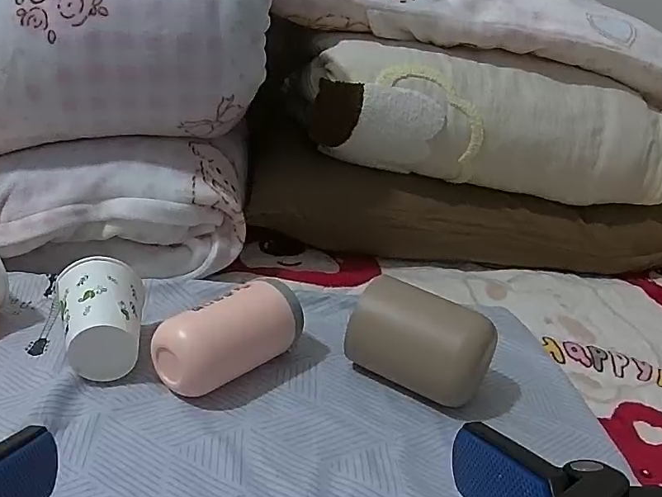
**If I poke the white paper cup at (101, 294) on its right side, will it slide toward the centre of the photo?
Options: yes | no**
no

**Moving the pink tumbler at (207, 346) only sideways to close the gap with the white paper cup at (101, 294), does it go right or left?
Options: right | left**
left

